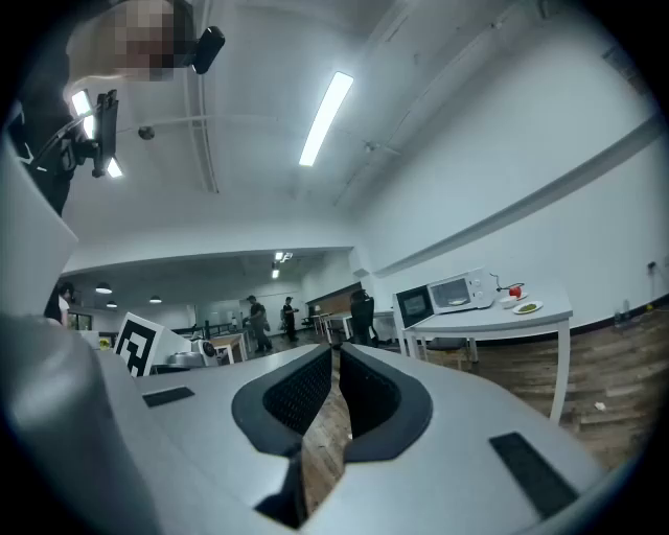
Of the pair the microwave located at (x=460, y=293) and the surface at (x=414, y=241), the one farther out is the surface at (x=414, y=241).
For the surface at (x=390, y=204) versus the surface at (x=304, y=340), closer to the camera is the surface at (x=390, y=204).
The camera is separated from the surface at (x=274, y=233) by 270 cm.
Seen from the camera, the surface at (x=456, y=181) lies at a depth of 153 cm.
In camera coordinates, the surface at (x=385, y=191) has a depth of 261 cm.
Going straight from the surface at (x=304, y=340) to the microwave located at (x=460, y=293) covers 401 cm.
The distance between the lens and the surface at (x=267, y=285) is 484 cm.
